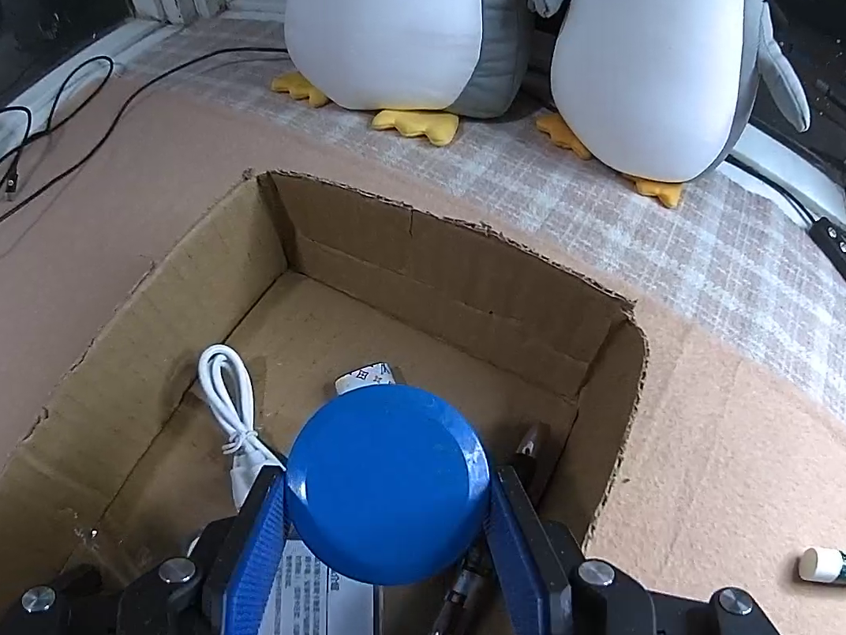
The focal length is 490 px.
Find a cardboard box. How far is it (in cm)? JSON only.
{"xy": [319, 279], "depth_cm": 23.2}
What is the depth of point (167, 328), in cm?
18.5
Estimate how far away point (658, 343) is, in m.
0.209
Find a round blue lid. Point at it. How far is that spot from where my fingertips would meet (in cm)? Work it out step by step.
Where the fingertips would meet: pixel (389, 485), depth: about 12.9 cm
Round blue lid: pixel (384, 472), depth: about 11.1 cm
Ahead = object depth - fingertip depth = 11.1 - 12.9 = -1.8 cm
Right of the fingertips: about -0.1 cm
Down from the fingertips: about -0.8 cm
Straight-line distance = sqrt(ahead^2 + right^2 + down^2) = sqrt((-1.8)^2 + (-0.1)^2 + (-0.8)^2) = 2.0 cm
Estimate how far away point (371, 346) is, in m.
0.212
